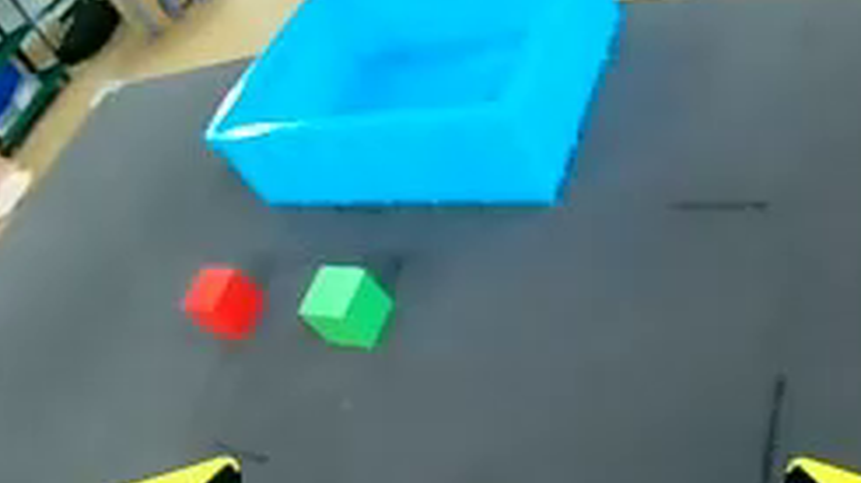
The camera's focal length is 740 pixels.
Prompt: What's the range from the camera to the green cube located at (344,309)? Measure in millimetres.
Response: ~355 millimeters

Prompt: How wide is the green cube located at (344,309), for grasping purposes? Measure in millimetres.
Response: ~44 millimeters

